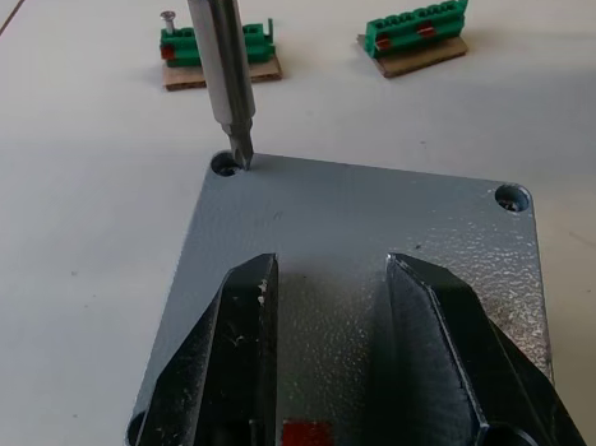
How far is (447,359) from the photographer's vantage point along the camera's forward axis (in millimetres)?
67

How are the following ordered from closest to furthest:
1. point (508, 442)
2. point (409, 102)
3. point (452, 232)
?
point (508, 442), point (452, 232), point (409, 102)

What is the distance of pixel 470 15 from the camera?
0.242m

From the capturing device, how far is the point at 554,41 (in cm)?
23.2

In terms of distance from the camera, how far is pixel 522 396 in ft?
0.203

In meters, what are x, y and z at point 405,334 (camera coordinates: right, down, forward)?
(0.019, 0.020, 0.088)

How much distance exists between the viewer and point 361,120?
20.3 cm

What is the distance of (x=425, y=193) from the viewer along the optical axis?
0.117 m

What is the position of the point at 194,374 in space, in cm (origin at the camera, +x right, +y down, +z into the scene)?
(-1.4, 2.0, 6.7)

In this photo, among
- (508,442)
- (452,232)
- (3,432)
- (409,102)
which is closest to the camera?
(508,442)

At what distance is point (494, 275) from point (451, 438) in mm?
45

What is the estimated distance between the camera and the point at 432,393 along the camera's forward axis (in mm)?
73

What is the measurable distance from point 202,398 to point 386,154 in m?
0.148

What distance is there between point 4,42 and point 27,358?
15.7 cm

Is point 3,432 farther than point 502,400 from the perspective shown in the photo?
Yes

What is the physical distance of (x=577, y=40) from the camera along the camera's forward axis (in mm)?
233

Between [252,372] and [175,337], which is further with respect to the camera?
[175,337]

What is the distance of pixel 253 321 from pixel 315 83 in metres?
0.161

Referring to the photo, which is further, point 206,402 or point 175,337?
point 175,337

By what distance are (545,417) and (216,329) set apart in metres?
0.044

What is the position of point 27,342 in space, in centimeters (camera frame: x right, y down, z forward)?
(-8.2, 3.6, 14.8)

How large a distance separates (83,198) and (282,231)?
102 mm

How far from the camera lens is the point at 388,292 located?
10.0 centimetres
